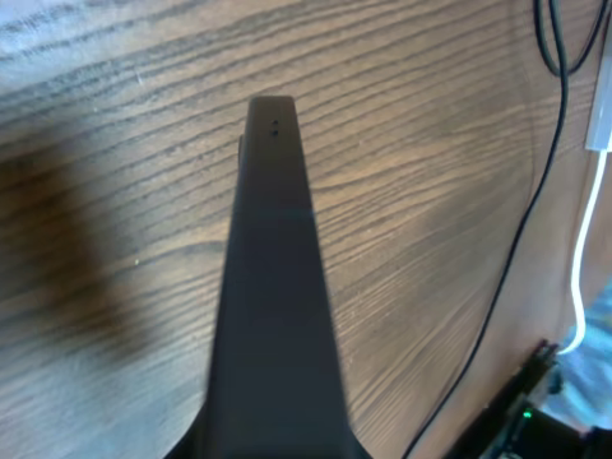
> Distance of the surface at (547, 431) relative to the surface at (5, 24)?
approximately 59.9cm
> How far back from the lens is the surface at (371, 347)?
approximately 30.0cm
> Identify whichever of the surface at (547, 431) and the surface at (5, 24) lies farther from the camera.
the surface at (547, 431)
